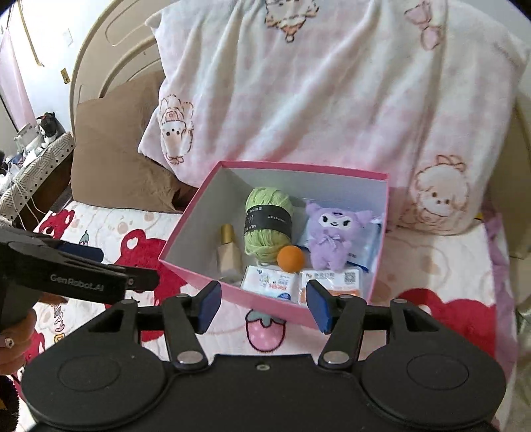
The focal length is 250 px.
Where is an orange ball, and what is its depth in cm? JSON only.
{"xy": [290, 258], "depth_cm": 34.4}
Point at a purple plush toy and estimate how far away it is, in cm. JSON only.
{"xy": [332, 228], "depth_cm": 33.6}
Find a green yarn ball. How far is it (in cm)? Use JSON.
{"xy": [262, 243], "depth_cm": 35.6}
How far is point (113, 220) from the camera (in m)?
0.59
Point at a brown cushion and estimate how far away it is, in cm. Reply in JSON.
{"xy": [111, 174], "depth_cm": 56.6}
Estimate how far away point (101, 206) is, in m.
0.64
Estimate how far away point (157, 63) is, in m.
0.48
